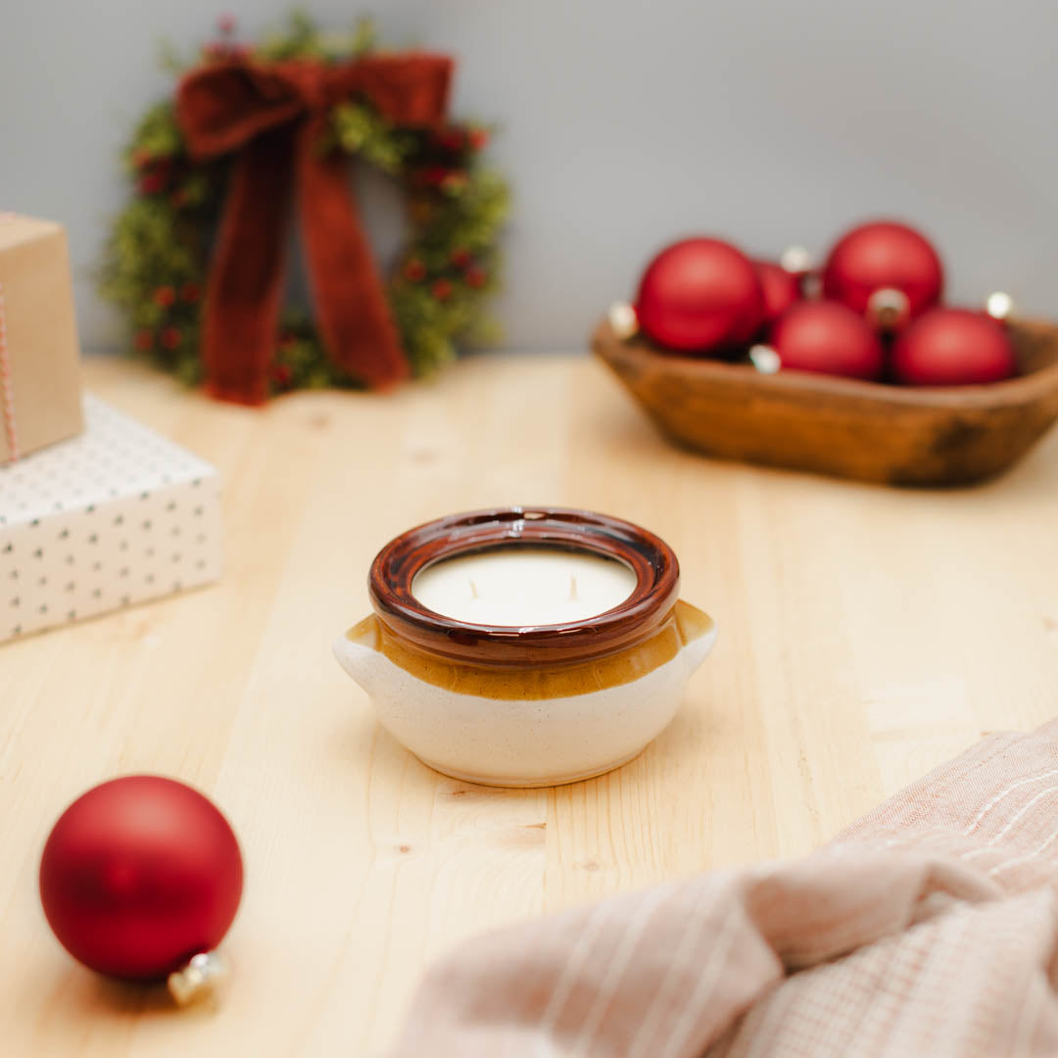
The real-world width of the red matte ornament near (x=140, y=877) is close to 6.6 cm.
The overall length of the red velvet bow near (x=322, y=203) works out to 18.8 cm.
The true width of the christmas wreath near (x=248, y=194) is 22.6 cm.
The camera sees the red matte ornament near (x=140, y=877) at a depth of 69.0 cm.
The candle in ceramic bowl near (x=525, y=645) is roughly 14.4 cm across.
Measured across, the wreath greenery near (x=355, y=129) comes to 21.8 cm.
